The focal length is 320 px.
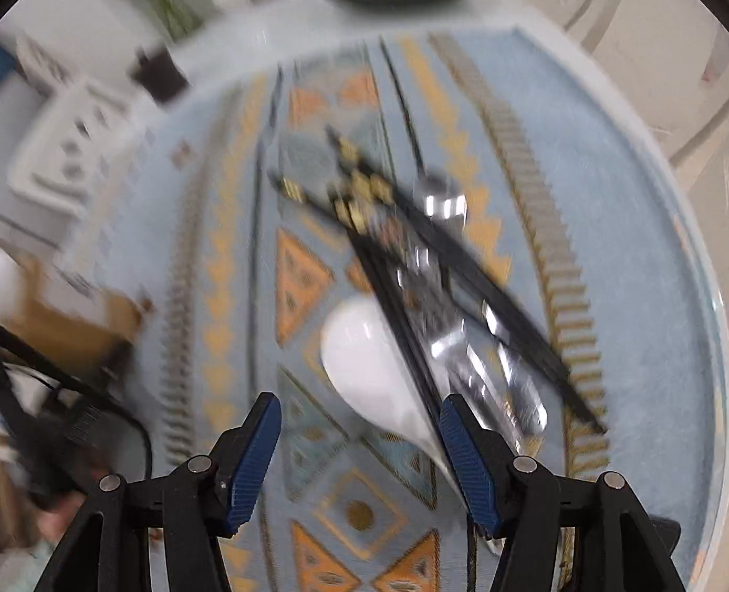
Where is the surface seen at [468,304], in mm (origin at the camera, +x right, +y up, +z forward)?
(62, -5, 187)

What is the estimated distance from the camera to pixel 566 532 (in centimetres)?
12.5

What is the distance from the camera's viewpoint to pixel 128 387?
23.7cm

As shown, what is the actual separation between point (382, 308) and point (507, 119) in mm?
196

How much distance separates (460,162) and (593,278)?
0.124 meters

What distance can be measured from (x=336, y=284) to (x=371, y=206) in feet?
0.203

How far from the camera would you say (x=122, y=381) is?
23.8 cm

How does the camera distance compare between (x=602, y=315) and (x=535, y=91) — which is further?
(x=535, y=91)

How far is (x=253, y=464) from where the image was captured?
7.8 cm

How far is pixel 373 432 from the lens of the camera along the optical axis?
0.180 meters

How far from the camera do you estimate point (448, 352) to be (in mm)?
172

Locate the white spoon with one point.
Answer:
[367,366]

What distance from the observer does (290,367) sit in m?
0.205

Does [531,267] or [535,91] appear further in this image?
[535,91]

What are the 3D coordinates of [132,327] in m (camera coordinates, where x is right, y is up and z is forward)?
(-0.202, -0.024, 0.230)

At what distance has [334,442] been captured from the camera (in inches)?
7.21

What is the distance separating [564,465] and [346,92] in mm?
365

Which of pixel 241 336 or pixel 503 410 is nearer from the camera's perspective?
pixel 503 410
